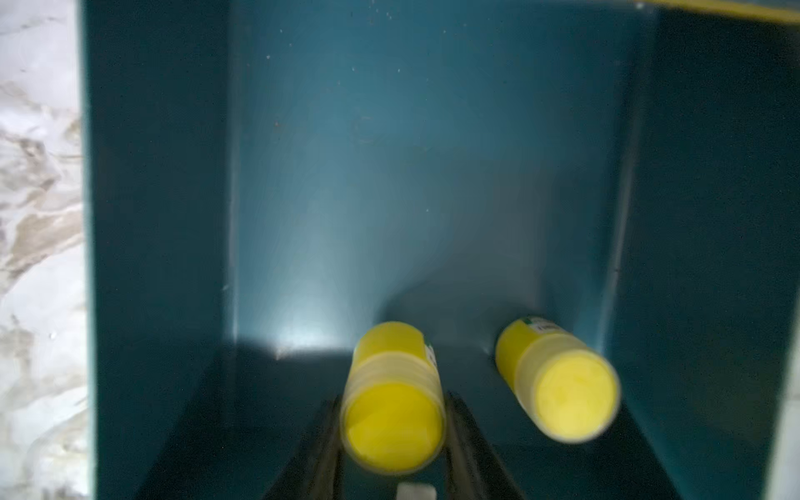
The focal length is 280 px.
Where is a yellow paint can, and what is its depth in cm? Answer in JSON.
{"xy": [391, 414], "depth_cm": 7.8}
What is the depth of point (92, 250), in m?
0.067
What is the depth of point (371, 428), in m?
0.078
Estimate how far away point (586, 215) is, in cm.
12.9
